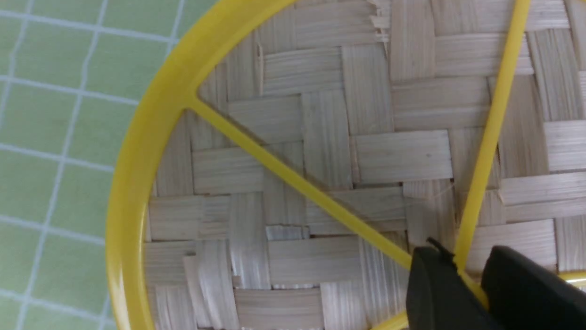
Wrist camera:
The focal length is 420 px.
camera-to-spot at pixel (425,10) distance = 12.6 centimetres.
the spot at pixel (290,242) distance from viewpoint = 12.6 centimetres.
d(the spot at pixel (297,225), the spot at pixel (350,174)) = 2.2 centimetres.
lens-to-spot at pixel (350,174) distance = 12.5 centimetres.
